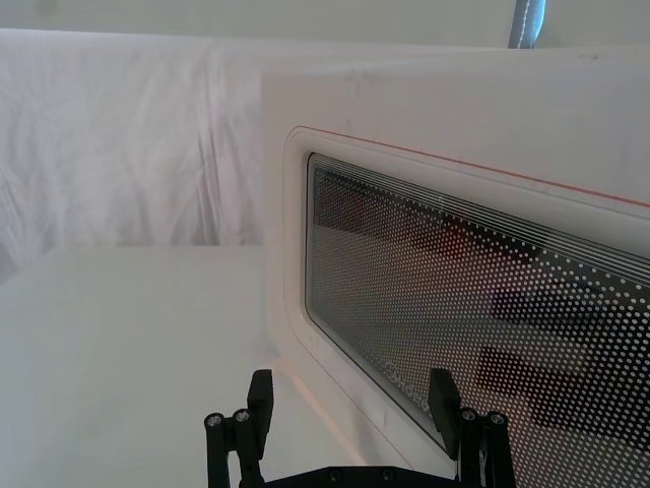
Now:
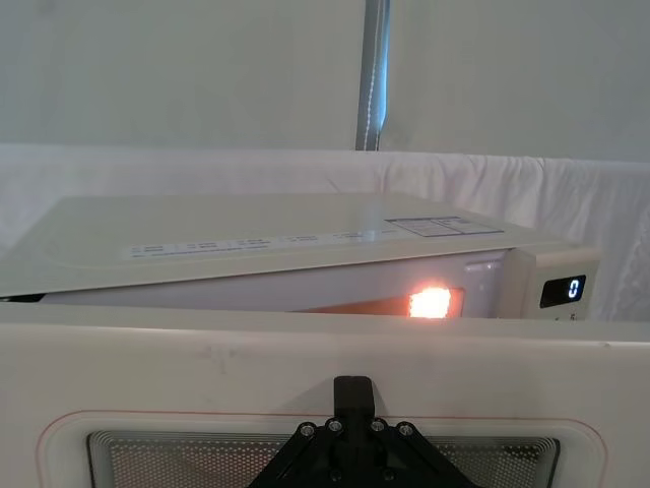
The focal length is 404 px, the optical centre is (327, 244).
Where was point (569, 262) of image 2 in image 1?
out of view
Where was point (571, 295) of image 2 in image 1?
out of view
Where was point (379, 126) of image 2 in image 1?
[534, 36]
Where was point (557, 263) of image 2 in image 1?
out of view
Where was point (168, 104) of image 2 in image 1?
[335, 18]
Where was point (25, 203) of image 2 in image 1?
[240, 83]
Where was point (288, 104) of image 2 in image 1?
[443, 15]
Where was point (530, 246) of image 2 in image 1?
out of view
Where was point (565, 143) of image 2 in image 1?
out of view
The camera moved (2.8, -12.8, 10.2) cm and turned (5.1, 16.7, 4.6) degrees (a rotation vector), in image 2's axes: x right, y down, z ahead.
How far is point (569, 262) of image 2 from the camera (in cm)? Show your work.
In image 1: out of view, so can't triangulate
Depth by eye ≈ 32.5 cm
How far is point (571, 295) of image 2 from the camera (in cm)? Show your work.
In image 1: out of view, so can't triangulate
Depth by eye ≈ 33.6 cm
